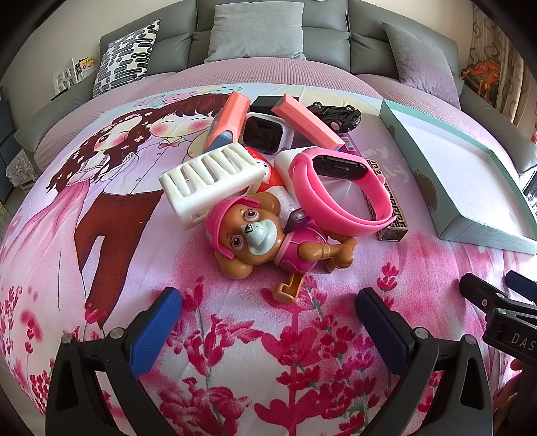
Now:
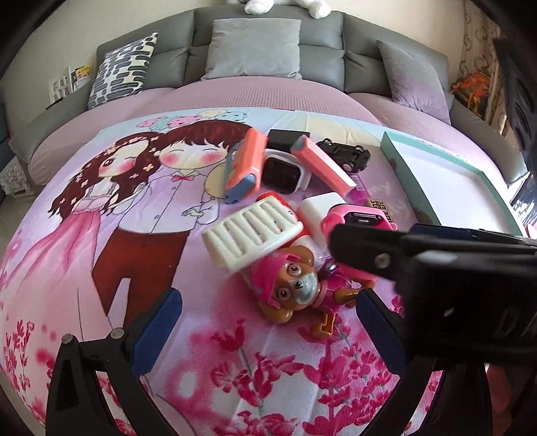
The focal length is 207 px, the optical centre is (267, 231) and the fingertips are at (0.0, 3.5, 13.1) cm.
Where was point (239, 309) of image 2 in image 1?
[200, 266]
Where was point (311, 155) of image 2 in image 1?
[291, 110]
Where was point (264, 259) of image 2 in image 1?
[219, 203]
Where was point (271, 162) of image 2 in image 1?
[254, 123]
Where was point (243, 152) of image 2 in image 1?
[222, 112]
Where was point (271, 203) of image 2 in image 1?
[232, 150]
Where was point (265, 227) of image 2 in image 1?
[221, 168]
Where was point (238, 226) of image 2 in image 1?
[194, 169]
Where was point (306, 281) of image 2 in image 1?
[259, 226]
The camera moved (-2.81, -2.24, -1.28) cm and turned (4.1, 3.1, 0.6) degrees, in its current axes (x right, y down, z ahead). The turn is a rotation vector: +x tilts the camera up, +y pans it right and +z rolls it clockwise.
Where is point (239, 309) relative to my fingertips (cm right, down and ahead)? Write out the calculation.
Same point in image 1: (200, 266)
Lens distortion: small
Without the rotation = (200, 266) rotated by (-4.1, -3.1, -0.6) degrees = (187, 283)
Shift in x = 187 − 239 = -52 px
Pixels from centre = 187 − 267 = -80 px
Depth = (focal length × move right − pixels from centre × move ahead) / shift = (207 × (-2.81) − (-80) × (-1.28)) / (-52) = (-581.67 − 102.4) / (-52) = -684.07 / (-52) = 13.2 cm
Right of the camera ≈ -1.9 cm
Down from the camera ≈ 5.3 cm
Offset = (right, down, depth) − fingertips = (-1.9, 5.3, 13.2) − (0.0, 3.5, 13.1) = (-1.9, 1.8, 0.1) cm
Would the fingertips close on that exact spot? maybe
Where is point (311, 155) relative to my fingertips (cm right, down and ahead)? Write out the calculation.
Same point in image 1: (291, 110)
Lens distortion: significant, but it mostly cancels in the depth
Without the rotation = (291, 110) rotated by (-4.1, -3.1, -0.6) degrees = (278, 129)
Shift in x = 278 − 311 = -33 px
Pixels from centre = 278 − 267 = 11 px
Depth = (focal length × move right − pixels from centre × move ahead) / shift = (207 × (-2.81) − 11 × (-1.28)) / (-33) = (-581.67 − (-14.08)) / (-33) = -567.59 / (-33) = 17.2 cm
Right of the camera ≈ 3.9 cm
Down from the camera ≈ -6.7 cm
Offset = (right, down, depth) − fingertips = (3.9, -6.7, 17.2) − (0.0, 3.5, 13.1) = (3.9, -10.2, 4.1) cm
Would the fingertips close on that exact spot? no
